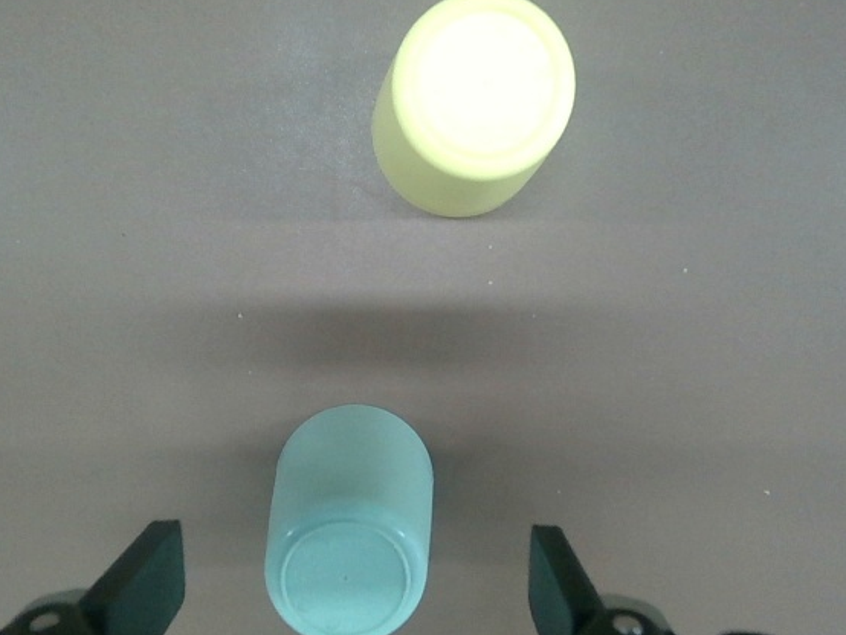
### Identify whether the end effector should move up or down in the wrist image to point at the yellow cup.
up

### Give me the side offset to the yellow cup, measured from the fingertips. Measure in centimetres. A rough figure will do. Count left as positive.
-3

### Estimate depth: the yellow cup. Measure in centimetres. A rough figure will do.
18

